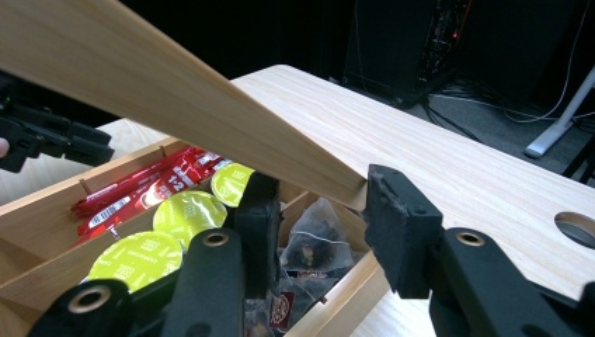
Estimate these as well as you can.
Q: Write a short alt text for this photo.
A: Robot gripper holding a wooden panel over a compartment box
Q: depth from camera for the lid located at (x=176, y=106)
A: About 51 millimeters.
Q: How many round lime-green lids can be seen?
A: Three
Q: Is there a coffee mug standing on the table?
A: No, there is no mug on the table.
